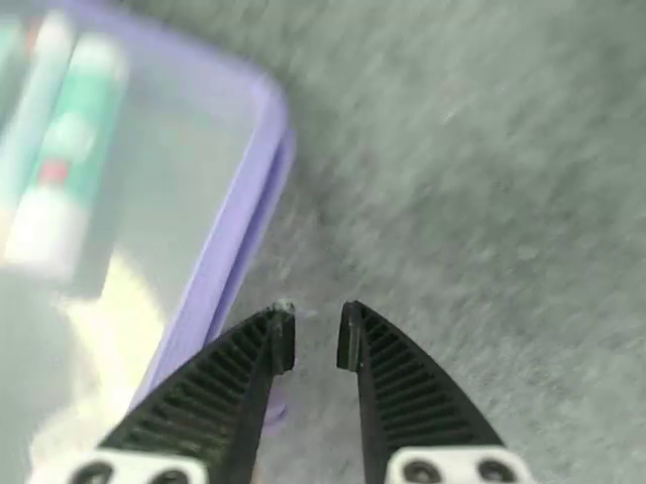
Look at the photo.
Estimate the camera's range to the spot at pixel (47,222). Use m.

I'd say 0.15 metres.

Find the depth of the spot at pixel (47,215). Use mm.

The camera is 151 millimetres from the spot at pixel (47,215).

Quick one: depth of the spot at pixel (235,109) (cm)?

It's about 20 centimetres away.

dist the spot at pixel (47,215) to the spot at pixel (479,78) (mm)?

I'd say 177 millimetres.

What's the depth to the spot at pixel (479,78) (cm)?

Estimated at 20 centimetres.

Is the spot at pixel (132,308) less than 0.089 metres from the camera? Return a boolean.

false

